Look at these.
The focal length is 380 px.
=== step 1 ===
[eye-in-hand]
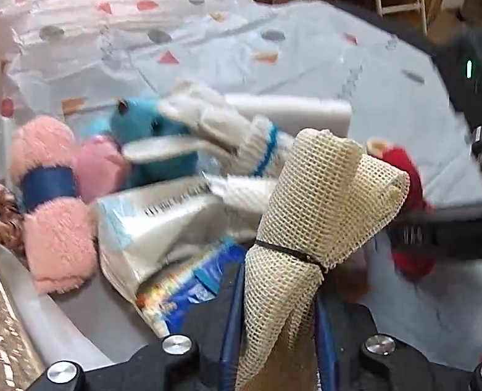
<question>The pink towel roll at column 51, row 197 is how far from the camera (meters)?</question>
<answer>0.232m</answer>
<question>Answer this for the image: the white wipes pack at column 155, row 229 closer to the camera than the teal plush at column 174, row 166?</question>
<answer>yep</answer>
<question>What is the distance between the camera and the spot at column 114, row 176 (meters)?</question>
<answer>0.269m</answer>
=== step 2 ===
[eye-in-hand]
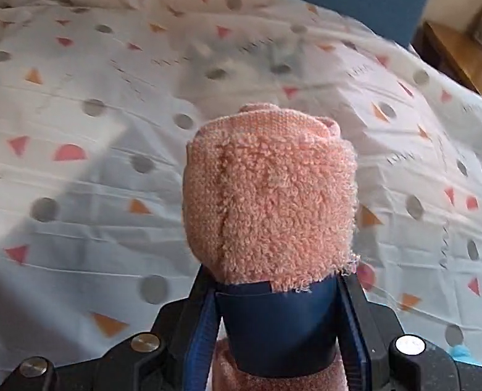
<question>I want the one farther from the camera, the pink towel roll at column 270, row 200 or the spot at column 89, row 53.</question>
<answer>the spot at column 89, row 53</answer>
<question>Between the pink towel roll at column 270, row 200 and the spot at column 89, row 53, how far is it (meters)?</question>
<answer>0.509m</answer>
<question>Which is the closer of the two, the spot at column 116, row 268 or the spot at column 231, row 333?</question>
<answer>the spot at column 231, row 333</answer>
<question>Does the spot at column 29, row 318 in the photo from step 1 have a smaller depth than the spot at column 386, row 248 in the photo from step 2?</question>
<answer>yep</answer>
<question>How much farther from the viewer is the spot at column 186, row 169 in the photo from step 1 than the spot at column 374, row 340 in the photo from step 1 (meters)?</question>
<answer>0.202m</answer>
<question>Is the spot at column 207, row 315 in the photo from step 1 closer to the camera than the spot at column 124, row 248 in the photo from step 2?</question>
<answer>yep</answer>
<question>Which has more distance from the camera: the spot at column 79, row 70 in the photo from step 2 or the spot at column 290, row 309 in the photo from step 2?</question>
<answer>the spot at column 79, row 70 in the photo from step 2</answer>
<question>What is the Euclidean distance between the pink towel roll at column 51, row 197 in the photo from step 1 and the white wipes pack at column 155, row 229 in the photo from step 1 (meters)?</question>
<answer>0.079m</answer>
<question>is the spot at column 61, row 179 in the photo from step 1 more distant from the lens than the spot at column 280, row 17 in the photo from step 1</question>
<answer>nope</answer>
